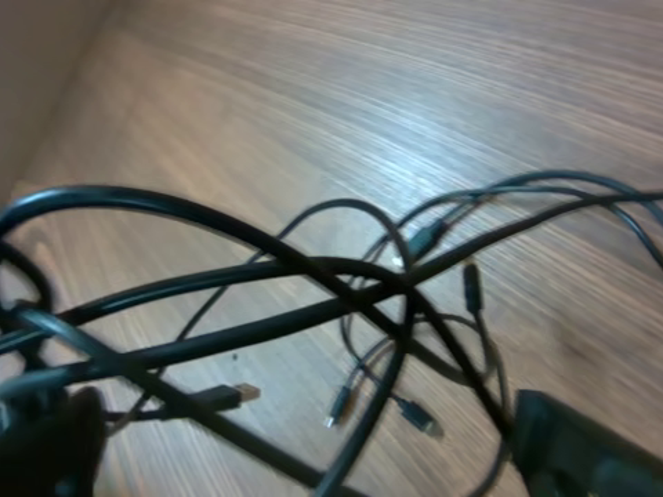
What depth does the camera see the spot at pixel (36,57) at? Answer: The spot at pixel (36,57) sits about 70.8 centimetres away.
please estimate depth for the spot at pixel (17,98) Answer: 72.2 centimetres.
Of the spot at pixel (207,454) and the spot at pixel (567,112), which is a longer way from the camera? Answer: The spot at pixel (207,454) is farther.
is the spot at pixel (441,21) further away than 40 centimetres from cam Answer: No
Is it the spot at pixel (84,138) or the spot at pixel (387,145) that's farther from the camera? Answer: The spot at pixel (84,138) is further away.
